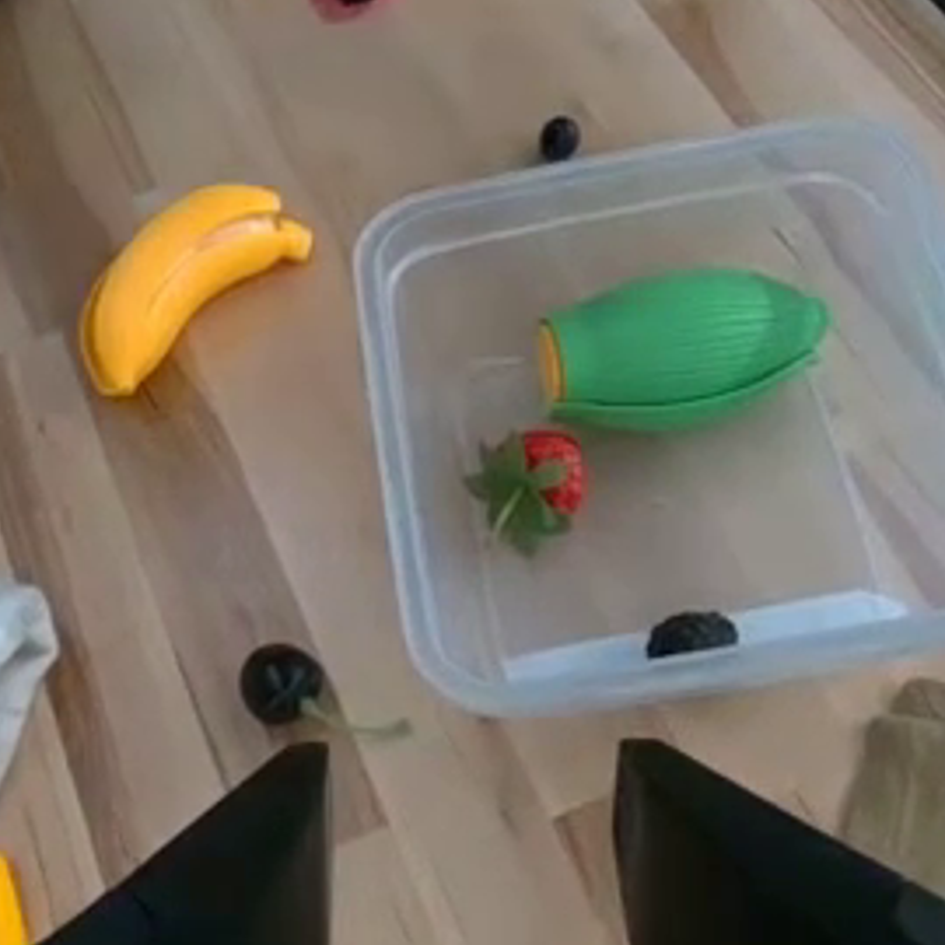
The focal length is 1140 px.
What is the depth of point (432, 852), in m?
0.336
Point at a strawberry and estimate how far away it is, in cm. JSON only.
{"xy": [533, 481], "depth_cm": 34.3}
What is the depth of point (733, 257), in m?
0.403
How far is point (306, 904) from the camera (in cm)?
8.7
